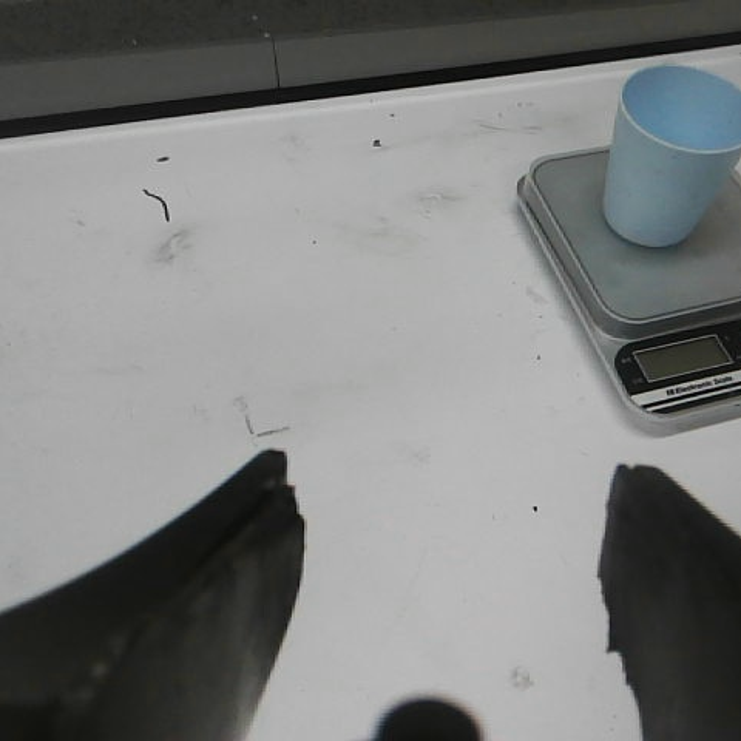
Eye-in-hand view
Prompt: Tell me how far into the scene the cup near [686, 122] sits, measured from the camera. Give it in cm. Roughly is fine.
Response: It's roughly 44 cm from the lens.

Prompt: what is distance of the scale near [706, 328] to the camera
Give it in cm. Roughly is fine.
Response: It's 44 cm away.

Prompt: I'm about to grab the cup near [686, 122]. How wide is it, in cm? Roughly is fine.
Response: Around 6 cm across.

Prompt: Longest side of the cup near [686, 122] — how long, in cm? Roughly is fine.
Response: It measures roughly 10 cm.

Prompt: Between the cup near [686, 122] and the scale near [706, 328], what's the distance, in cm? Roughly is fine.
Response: About 12 cm, straight-line.

